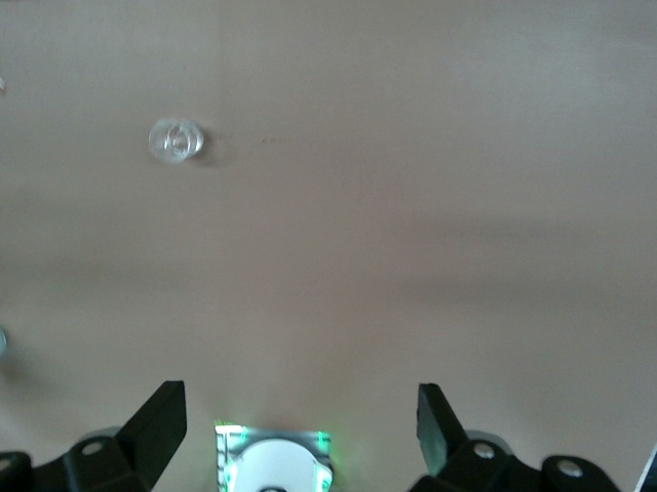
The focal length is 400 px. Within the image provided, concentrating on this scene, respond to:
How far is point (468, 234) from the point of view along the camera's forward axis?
0.57 metres

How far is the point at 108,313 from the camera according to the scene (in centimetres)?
61.0

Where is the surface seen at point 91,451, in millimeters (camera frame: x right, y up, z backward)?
(-61, -52, -101)

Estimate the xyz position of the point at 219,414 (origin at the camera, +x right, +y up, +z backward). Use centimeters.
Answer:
(-19.1, -28.5, -67.3)

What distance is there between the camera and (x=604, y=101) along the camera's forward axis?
0.51m

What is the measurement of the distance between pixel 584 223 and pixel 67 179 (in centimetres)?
73.1

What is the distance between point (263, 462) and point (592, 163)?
676 mm

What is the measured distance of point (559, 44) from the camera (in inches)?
19.29

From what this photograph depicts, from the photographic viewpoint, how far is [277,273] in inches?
23.19

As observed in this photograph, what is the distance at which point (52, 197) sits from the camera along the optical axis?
551 millimetres

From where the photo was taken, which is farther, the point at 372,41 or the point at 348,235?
the point at 348,235

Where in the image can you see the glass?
[177, 139]

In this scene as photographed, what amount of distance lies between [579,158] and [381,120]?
10.89 inches

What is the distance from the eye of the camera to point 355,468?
71.5 centimetres

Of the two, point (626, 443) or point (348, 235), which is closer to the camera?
point (348, 235)

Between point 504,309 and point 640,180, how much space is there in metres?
0.26

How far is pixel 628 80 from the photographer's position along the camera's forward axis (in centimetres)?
50.4

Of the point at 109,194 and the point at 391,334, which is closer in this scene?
the point at 109,194
